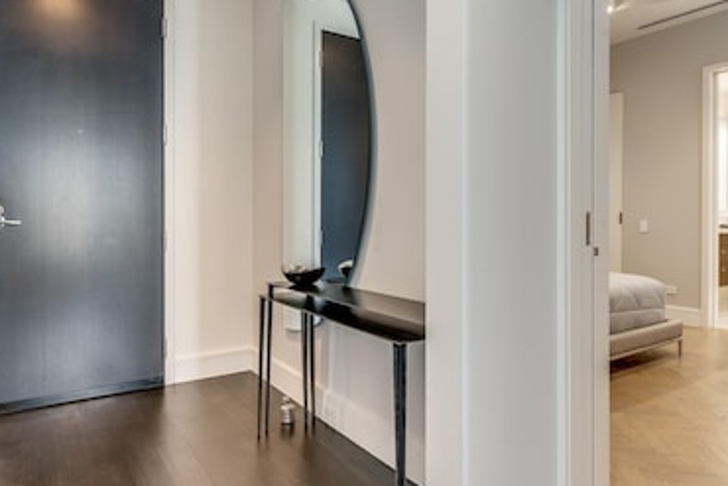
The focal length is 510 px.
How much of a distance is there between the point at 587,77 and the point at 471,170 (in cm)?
54

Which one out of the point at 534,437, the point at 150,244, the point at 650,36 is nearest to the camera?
the point at 534,437

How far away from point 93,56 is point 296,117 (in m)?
1.20

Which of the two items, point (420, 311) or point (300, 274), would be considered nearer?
point (420, 311)

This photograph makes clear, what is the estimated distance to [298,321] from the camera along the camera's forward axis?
2.79m

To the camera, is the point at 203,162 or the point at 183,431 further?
the point at 203,162

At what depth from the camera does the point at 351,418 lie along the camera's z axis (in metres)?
2.40

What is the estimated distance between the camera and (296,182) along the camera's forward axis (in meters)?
2.82

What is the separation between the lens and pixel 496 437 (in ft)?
4.42

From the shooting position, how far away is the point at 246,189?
336 centimetres

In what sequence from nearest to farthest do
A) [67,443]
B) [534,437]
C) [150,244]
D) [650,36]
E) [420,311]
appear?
[534,437] → [420,311] → [67,443] → [150,244] → [650,36]

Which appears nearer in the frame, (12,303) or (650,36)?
(12,303)

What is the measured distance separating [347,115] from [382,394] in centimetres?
126

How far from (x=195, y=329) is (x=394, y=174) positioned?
1.84 m

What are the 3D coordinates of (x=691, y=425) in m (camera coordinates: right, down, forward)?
(1.63, 0.90, 2.65)

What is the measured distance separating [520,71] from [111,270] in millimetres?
2525

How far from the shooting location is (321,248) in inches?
103

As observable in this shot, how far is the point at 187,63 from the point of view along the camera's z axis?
123 inches

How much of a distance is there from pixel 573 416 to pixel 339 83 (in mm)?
1716

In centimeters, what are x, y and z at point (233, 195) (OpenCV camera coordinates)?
(-86, -32, 332)

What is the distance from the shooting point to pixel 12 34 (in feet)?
8.47

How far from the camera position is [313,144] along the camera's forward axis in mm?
2682

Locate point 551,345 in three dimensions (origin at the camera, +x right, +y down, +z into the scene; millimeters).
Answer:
(527, 284, 1476)
